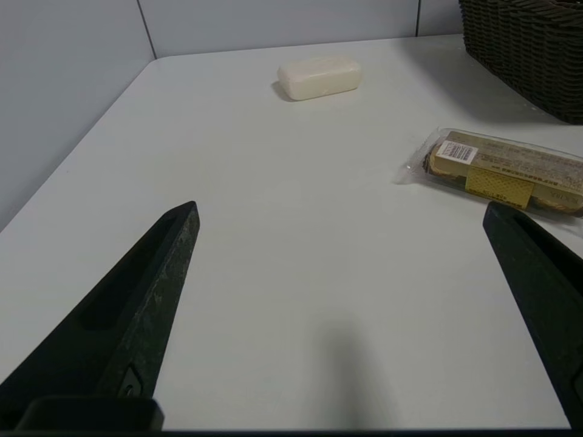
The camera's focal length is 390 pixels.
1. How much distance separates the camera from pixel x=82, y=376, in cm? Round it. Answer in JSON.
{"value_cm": 7}
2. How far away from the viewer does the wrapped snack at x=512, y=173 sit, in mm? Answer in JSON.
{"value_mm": 281}
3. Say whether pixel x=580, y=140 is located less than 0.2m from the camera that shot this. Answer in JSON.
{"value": false}
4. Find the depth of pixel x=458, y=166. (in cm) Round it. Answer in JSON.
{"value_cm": 31}
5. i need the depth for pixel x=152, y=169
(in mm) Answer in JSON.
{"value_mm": 388}
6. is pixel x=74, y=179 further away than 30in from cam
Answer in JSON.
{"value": false}
